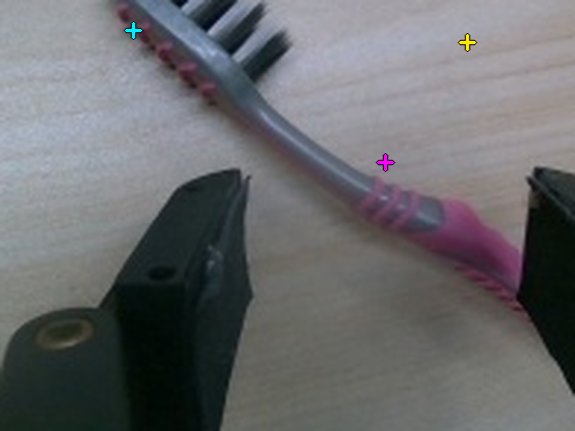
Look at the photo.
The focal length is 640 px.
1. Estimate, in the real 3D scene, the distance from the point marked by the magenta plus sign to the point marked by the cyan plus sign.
Around 5.3 centimetres.
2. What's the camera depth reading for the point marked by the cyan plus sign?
Around 11.3 centimetres.
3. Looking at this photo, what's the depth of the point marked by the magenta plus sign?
Around 12.5 centimetres.
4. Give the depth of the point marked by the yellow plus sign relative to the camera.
Around 12.8 centimetres.
